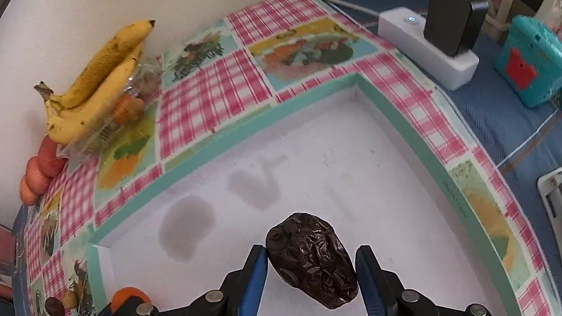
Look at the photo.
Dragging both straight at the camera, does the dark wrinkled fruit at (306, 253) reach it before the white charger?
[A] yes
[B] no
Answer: A
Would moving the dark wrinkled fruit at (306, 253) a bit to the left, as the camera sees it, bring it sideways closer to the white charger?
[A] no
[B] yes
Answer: A
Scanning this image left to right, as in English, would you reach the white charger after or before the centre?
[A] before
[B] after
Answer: B
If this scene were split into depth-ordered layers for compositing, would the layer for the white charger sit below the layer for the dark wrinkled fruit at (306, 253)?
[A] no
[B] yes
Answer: B
